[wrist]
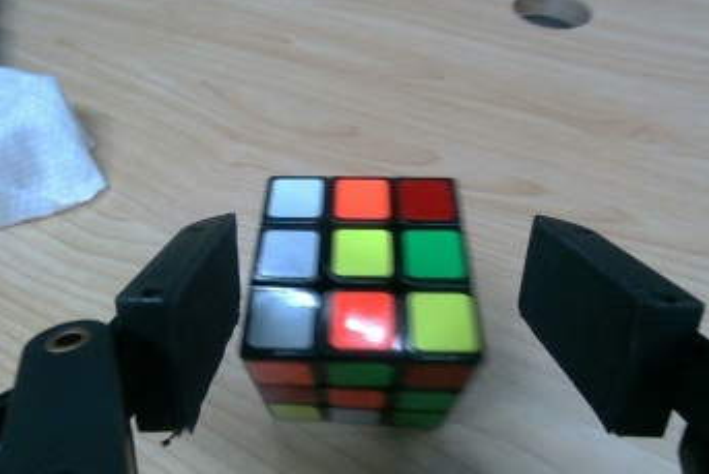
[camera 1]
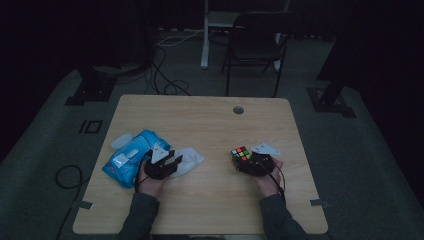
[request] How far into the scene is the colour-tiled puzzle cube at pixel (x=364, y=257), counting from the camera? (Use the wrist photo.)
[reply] roughly 9.3 centimetres
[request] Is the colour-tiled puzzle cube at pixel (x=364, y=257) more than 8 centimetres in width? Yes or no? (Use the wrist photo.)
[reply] no
